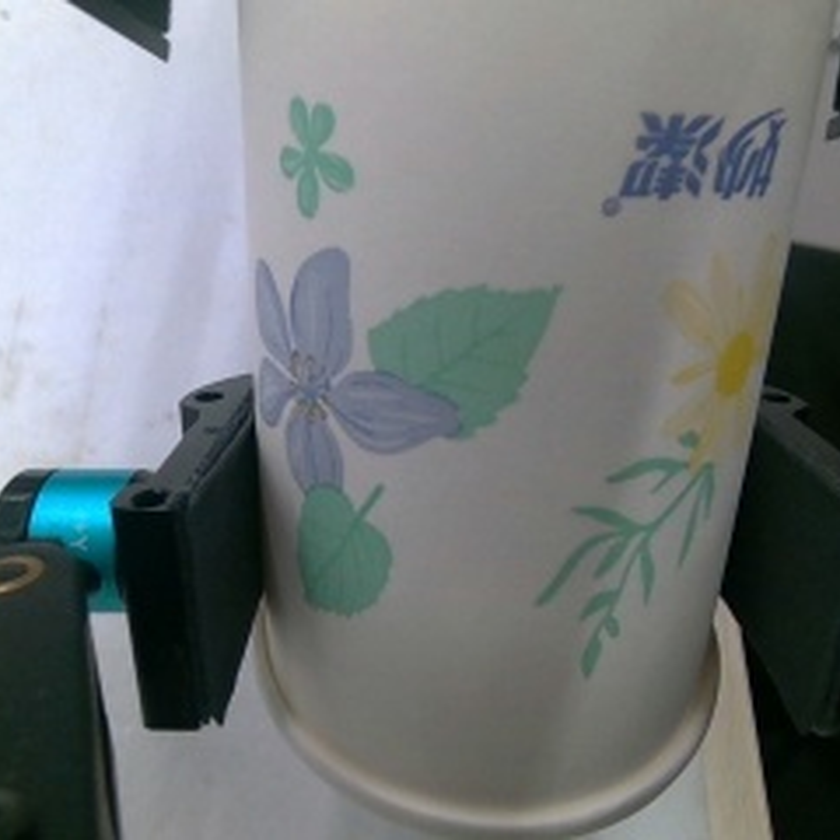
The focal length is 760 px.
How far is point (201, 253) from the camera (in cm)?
20.8
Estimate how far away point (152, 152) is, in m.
0.22
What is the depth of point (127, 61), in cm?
23.7
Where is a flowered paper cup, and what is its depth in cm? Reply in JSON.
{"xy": [526, 155], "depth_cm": 6.0}
